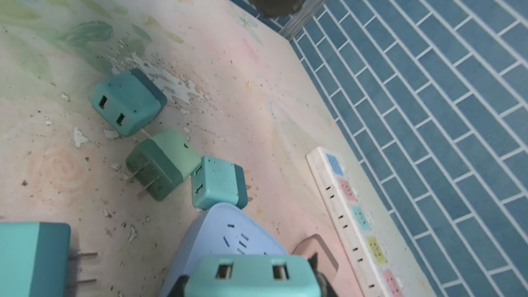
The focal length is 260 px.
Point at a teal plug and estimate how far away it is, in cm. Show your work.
Pixel: (128, 98)
Endpoints: (106, 120), (149, 79)
Apparent span = sqrt((149 - 106)**2 + (120 - 79)**2) = 59 px
Physical span ~ 4.8 cm
Depth = focal length * physical span / apparent span = 260 * 4.8 / 59 = 21.2 cm
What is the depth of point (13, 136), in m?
0.16
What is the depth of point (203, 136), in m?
0.29
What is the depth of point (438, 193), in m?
0.55
